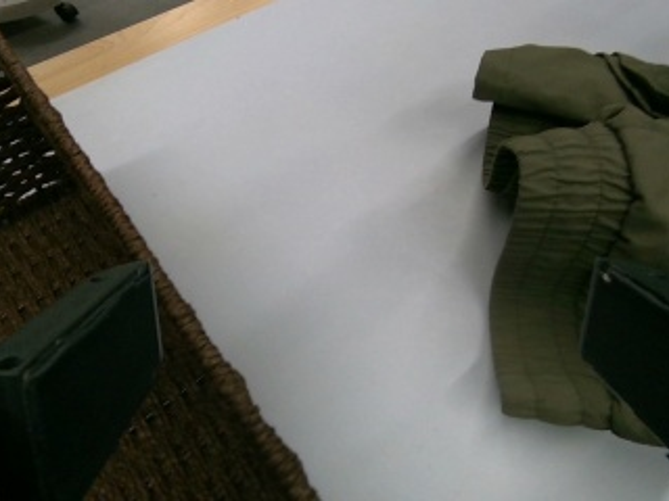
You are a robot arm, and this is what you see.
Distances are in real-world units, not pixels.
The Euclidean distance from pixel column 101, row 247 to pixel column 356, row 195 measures 17.2cm.
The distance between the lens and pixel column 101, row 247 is 28.5cm.
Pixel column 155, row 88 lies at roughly 38.6cm from the camera.
